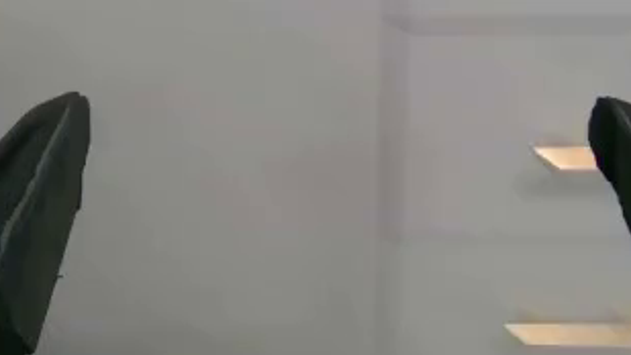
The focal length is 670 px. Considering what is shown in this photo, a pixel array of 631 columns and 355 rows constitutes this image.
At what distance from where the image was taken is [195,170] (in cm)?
70.3

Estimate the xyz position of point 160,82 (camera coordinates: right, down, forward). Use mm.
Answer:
(-151, -92, 642)

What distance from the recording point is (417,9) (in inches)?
22.65

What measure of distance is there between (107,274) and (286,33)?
38.8 cm

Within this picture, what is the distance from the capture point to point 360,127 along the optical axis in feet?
2.14

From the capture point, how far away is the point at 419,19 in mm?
581

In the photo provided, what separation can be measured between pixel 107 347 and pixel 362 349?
324mm

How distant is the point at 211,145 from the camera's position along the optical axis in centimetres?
68.3

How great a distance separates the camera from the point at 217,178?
2.322 ft

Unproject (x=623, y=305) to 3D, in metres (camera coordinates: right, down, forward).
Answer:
(0.348, 0.143, 0.784)

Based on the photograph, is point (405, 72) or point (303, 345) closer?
point (405, 72)

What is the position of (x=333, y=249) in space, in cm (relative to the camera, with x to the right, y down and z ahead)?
(1.9, 7.9, 75.3)

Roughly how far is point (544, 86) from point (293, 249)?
0.32 metres

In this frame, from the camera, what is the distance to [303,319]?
816mm

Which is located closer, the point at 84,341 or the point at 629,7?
the point at 629,7

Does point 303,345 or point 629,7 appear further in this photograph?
point 303,345

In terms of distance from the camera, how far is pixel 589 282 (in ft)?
2.51

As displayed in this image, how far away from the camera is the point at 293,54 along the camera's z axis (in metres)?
0.61

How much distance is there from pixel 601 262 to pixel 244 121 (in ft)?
1.36

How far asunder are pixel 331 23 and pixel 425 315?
1.259 ft

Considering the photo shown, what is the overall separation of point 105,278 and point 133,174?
17.2 centimetres
